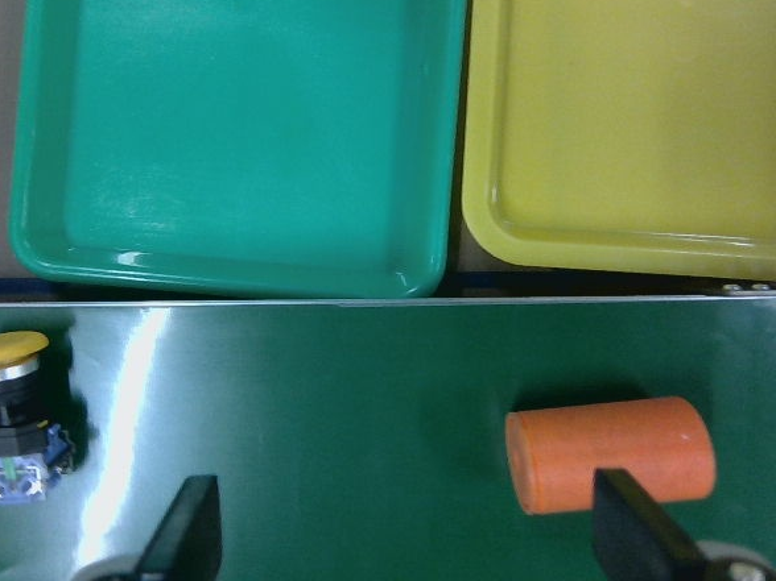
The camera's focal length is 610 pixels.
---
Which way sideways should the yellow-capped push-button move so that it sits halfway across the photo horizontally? right
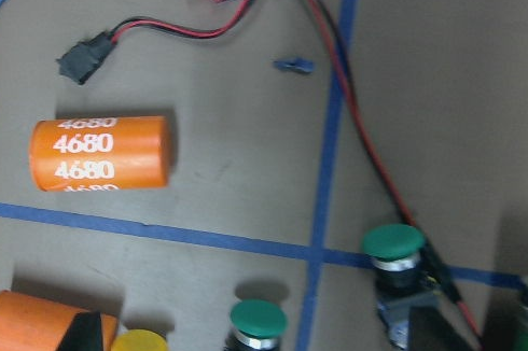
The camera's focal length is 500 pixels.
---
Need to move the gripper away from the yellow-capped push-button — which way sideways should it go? right
